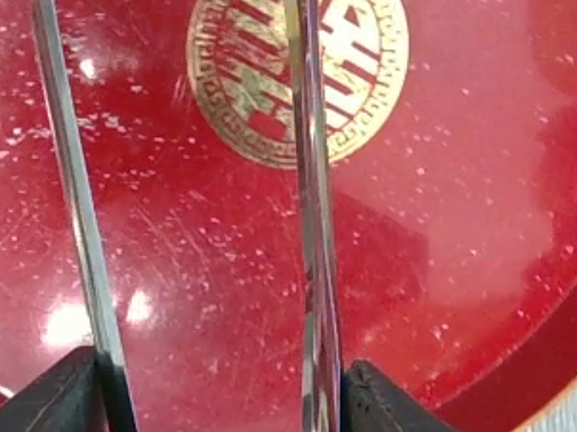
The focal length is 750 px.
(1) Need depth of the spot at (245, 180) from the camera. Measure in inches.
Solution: 9.3 inches
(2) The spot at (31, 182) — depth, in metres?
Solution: 0.214 metres
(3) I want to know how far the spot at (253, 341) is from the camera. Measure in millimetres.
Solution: 250 millimetres
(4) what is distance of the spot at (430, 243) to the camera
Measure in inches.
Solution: 10.4 inches
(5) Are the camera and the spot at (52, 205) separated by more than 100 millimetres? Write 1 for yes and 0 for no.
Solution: 1
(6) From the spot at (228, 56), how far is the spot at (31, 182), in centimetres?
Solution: 6.9 centimetres
